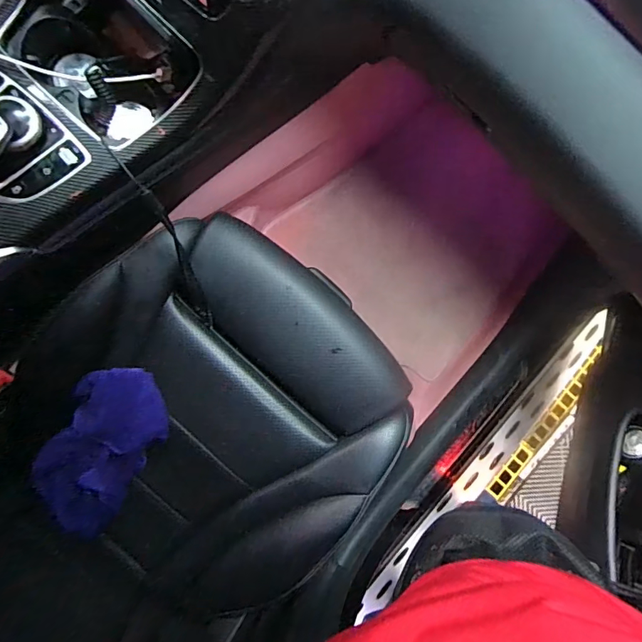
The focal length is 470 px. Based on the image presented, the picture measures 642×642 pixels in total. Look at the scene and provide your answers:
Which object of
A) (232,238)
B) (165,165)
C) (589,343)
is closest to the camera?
(165,165)

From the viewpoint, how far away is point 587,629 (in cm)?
24.1

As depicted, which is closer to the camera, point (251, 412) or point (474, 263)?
point (251, 412)

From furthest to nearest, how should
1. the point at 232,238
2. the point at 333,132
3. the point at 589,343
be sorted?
the point at 589,343 > the point at 333,132 > the point at 232,238

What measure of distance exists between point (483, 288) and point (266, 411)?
536 mm

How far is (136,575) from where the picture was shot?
67.5 cm

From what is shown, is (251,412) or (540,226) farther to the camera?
(540,226)

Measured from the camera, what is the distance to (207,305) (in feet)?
2.101

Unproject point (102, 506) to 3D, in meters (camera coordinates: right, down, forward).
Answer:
(-0.305, 0.259, 0.652)

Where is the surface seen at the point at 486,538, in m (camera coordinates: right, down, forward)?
(0.185, 0.243, 0.522)

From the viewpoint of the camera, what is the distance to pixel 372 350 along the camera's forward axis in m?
0.664

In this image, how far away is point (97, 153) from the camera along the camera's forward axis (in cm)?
52.3

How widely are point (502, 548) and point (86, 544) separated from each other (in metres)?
0.549

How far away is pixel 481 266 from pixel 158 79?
26.39 inches

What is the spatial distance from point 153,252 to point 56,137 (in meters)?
0.167

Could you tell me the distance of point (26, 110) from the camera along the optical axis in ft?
1.661

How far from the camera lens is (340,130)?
2.856 ft

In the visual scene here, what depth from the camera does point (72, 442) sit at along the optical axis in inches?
24.22

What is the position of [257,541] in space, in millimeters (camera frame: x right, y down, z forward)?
(-91, 315, 668)

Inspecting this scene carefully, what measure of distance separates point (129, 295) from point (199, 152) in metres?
0.208

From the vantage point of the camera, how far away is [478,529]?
0.536m

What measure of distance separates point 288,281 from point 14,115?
0.356 m

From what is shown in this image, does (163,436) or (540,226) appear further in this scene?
(540,226)
